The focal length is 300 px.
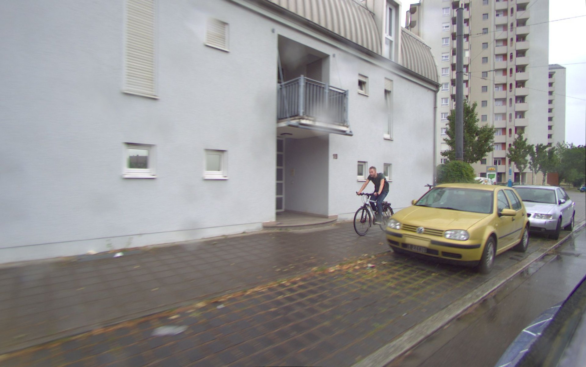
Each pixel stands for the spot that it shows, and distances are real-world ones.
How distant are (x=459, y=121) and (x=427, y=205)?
1417cm

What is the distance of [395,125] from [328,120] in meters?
4.97

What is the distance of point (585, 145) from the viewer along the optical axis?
214ft

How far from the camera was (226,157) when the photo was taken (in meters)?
7.28

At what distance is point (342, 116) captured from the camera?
9.85m

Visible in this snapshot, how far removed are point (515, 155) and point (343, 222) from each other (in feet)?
89.8

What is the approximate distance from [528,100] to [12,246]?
228ft

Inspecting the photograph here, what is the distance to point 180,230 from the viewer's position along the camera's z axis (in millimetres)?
6530

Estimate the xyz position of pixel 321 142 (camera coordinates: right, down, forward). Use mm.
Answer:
(1057, -1176, 9833)

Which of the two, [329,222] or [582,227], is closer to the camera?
[329,222]

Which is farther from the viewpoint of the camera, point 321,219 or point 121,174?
point 321,219

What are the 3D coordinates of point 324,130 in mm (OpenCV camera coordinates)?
(979, -1318, 8353)

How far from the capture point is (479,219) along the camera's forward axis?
4993mm

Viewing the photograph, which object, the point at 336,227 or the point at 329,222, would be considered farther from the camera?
the point at 329,222

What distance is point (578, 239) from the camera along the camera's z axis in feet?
27.4

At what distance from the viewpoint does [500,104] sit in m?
55.3

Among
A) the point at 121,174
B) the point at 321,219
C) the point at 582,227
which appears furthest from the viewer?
the point at 582,227

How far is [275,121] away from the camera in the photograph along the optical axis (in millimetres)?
8136

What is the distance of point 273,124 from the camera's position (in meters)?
8.13

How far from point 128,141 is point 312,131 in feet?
17.1

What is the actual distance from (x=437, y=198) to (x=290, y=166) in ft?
17.4

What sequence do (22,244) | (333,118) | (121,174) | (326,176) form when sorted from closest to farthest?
(22,244) < (121,174) < (333,118) < (326,176)

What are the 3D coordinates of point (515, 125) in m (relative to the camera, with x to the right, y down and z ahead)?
(40.33, -9.30, 54.01)
